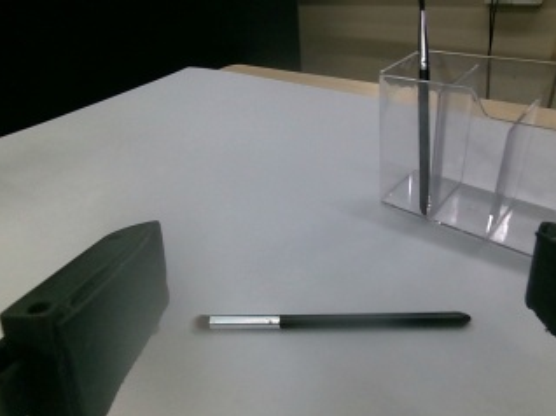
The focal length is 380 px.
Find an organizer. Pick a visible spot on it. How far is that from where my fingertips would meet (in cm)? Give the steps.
Where the fingertips would meet: at (342, 230), depth ≈ 11.2 cm
Organizer: at (525, 114), depth ≈ 21.4 cm
Forward = object depth - fingertip depth = 21.4 - 11.2 = 10.2 cm
Right of the fingertips ≈ 11.2 cm
Down from the fingertips ≈ -6.0 cm
Straight-line distance = √(forward² + right² + down²) = √(10.2² + 11.2² + (-6.0)²) = 16.3 cm
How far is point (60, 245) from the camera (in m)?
0.293
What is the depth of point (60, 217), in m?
0.326
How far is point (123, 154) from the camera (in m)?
0.414
